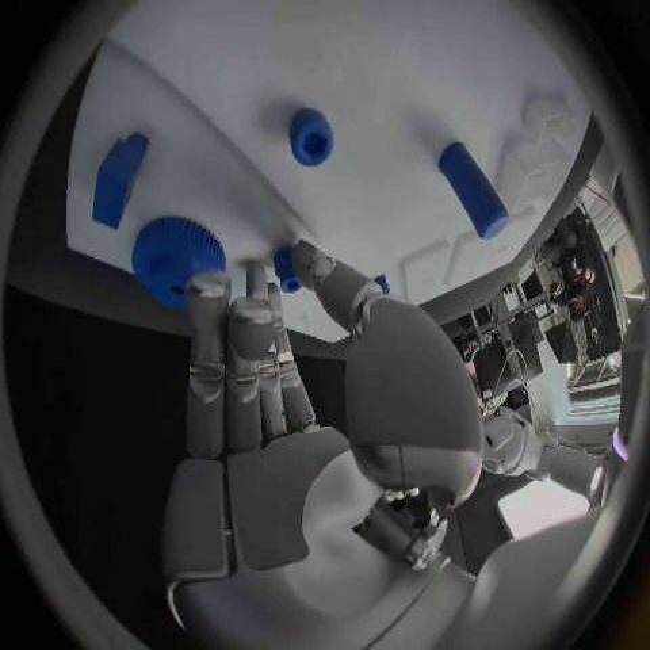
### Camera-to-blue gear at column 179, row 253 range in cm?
about 7.9 cm

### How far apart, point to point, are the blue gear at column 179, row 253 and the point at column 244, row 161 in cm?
about 5.2 cm

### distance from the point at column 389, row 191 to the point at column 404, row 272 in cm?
about 9.6 cm

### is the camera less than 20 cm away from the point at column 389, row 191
yep

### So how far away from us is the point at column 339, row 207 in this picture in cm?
about 10.1 cm

